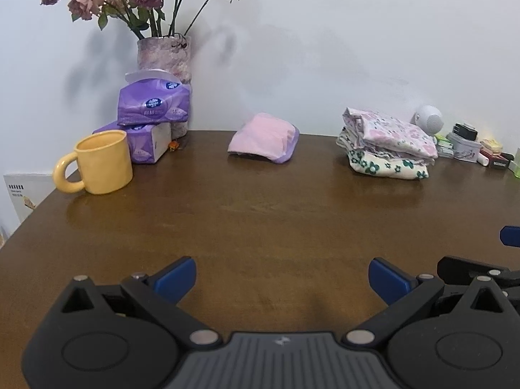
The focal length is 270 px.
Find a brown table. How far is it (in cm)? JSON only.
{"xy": [283, 224], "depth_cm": 32.9}
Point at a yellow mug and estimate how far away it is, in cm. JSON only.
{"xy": [101, 161], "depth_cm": 32.7}
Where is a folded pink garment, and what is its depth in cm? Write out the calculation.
Position in the image: (263, 138)
Endpoints: (236, 131), (297, 143)
Size in the image = √((297 − 236)² + (143 − 131)²) = 62 px
Real size ≈ 12.4 cm
Depth = focal length × real size ÷ size in the image = 270 × 12.4 ÷ 62 = 54.0 cm
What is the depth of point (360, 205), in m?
0.384
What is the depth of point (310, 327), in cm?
20.6
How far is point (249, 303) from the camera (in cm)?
22.3
